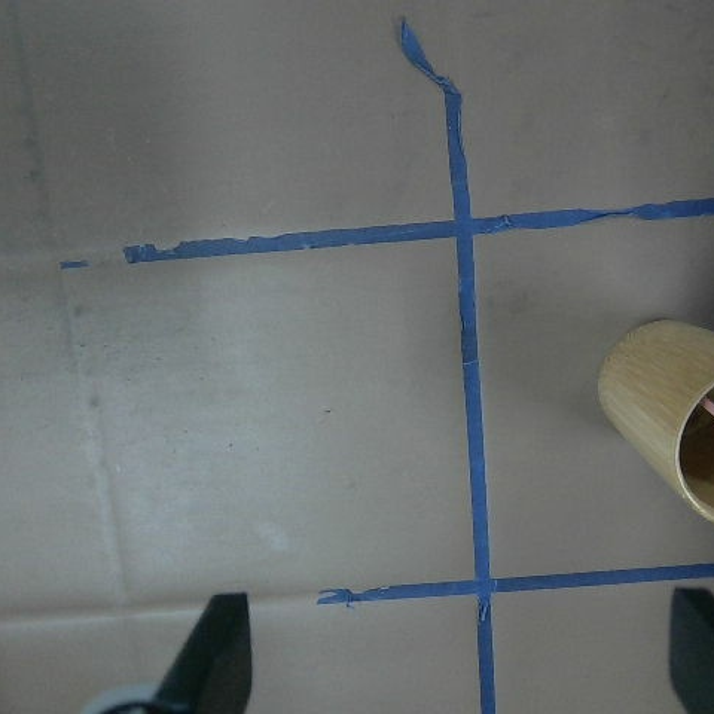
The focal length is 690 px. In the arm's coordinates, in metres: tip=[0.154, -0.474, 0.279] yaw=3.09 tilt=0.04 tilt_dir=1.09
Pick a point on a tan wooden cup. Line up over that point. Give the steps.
Tan wooden cup: pixel (658, 372)
Where the gripper would land: (432, 391)
Gap right in the image: about 0.115 m
Gap up in the image: about 0.024 m
Image right, in the arm's axes = (cos(yaw), sin(yaw)) = (cos(3.09), sin(3.09)) = (-0.999, 0.052)
Image up, in the arm's axes = (-sin(yaw), cos(yaw)) = (-0.052, -0.999)
Move = gap right * image right + gap up * image up = 0.115 * (-0.999, 0.052) + 0.024 * (-0.052, -0.999) = (-0.116, -0.018) m
Target = tip + move = (0.154, -0.474) + (-0.116, -0.018) = (0.038, -0.492) m
Length of the move = sqrt((-0.116)^2 + (-0.018)^2) = 0.117 m
Lined up already (within 0.02 m)? 0.117 >= 0.02, so no
